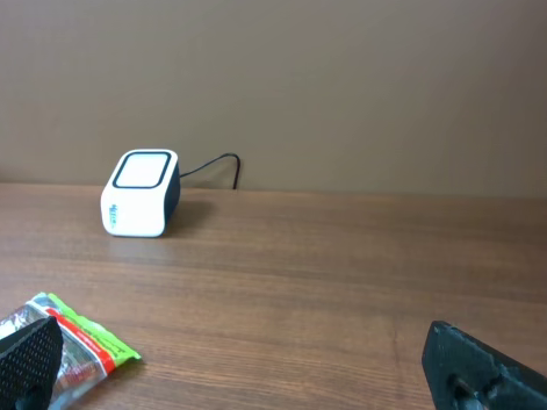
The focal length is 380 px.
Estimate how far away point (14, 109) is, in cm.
65.9
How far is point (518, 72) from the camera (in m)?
0.50
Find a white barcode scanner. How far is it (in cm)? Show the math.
Position in the image: (142, 189)
Edges: (102, 192), (179, 192)
Apparent span = 179 - 102 = 77 px
Physical span ≈ 10.3 cm
Depth = focal length × physical span / apparent span = 380 × 10.3 / 77 = 50.8 cm
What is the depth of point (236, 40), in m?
0.54
